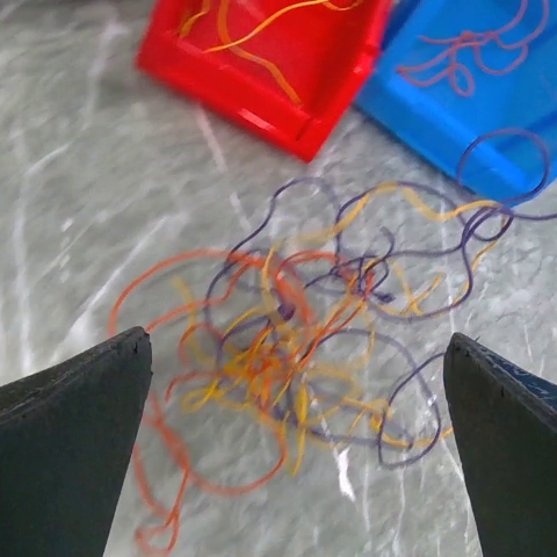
**With fingertips that can travel 70 cm in a straight line, would the gripper manage to reach the glossy red plastic bin at column 320, row 40? True or false?**
true

**Please state how far the blue bin at column 552, row 98 has to travel left/right, up/down and forward/back, in directions relative to the camera, to get to the glossy red plastic bin at column 320, row 40.**
left 18.3 cm / up 3.9 cm / back 1.2 cm

